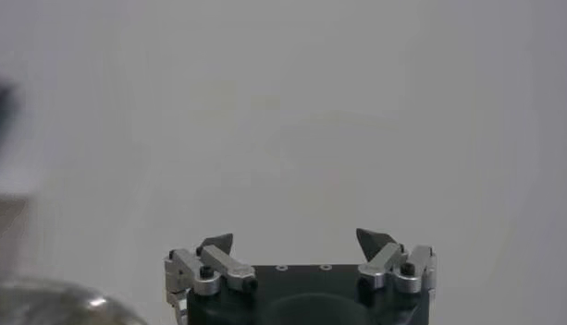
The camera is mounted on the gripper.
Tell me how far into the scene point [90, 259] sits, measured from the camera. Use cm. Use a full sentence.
From the viewpoint of this photo, point [90, 259] is 69.8 cm away.
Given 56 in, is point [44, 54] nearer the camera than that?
yes
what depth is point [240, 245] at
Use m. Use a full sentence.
The camera sees point [240, 245] at a depth of 0.599 m.
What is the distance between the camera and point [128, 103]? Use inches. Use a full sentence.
The depth of point [128, 103] is 30.8 in.
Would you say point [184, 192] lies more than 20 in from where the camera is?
yes
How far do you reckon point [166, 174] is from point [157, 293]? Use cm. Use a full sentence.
Going straight from point [166, 174] to point [157, 293] covers 25.2 cm.
